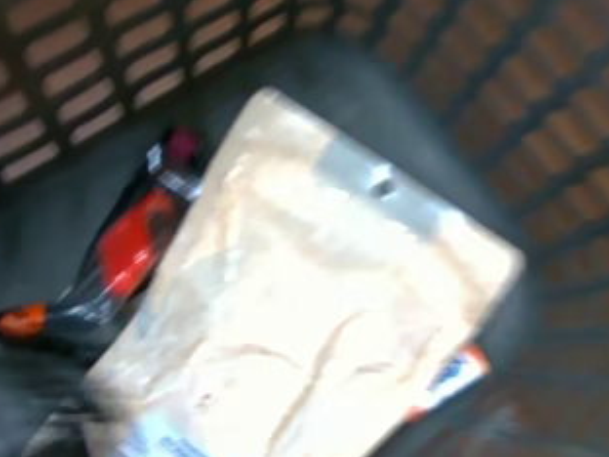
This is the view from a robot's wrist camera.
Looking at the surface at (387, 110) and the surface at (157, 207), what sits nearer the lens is the surface at (157, 207).
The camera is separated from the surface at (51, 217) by thirty-five centimetres.
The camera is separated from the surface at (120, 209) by thirty-two centimetres.
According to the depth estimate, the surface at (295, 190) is thirty-one centimetres from the camera.
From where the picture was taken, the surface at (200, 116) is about thirty-seven centimetres away.
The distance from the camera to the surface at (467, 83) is thirty-four centimetres.
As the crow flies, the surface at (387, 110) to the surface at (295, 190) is eleven centimetres.
